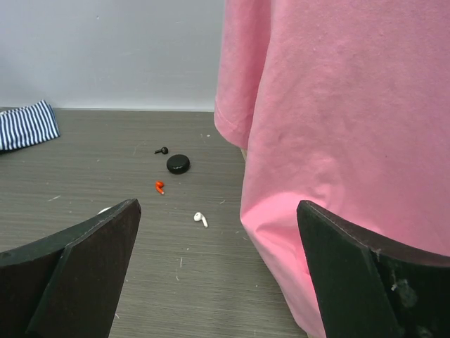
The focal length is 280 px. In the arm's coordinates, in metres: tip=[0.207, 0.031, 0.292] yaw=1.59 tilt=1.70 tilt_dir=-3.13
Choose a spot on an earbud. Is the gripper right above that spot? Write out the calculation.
Earbud: at (199, 216)
Going straight down, the gripper lands: below the picture
Offset right in the picture ≈ -0.054 m
Offset up in the picture ≈ 0.208 m
Picture right, in the arm's axes = (cos(yaw), sin(yaw)) = (cos(1.59), sin(1.59)) = (-0.019, 1.000)
Picture up, in the arm's axes = (-sin(yaw), cos(yaw)) = (-1.000, -0.019)
Move = offset right · picture right + offset up · picture up = -0.054 · (-0.019, 1.000) + 0.208 · (-1.000, -0.019) = (-0.207, -0.058) m
Target = tip + move = (0.207, 0.031) + (-0.207, -0.058) = (0.000, -0.027) m
Length of the move = √((-0.207)² + (-0.058)²) = 0.215 m
Lined up (within 0.02 m)? 0.215 ≥ 0.02, so no
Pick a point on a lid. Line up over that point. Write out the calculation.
Lid: at (178, 163)
Going straight down, the gripper lands: below the picture
Offset right in the picture ≈ -0.103 m
Offset up in the picture ≈ 0.337 m
Picture right, in the arm's axes = (cos(yaw), sin(yaw)) = (cos(1.59), sin(1.59)) = (-0.019, 1.000)
Picture up, in the arm's axes = (-sin(yaw), cos(yaw)) = (-1.000, -0.019)
Move = offset right · picture right + offset up · picture up = -0.103 · (-0.019, 1.000) + 0.337 · (-1.000, -0.019) = (-0.335, -0.109) m
Target = tip + move = (0.207, 0.031) + (-0.335, -0.109) = (-0.128, -0.078) m
Length of the move = √((-0.335)² + (-0.109)²) = 0.352 m
Lined up already (within 0.02 m)? 0.352 ≥ 0.02, so no
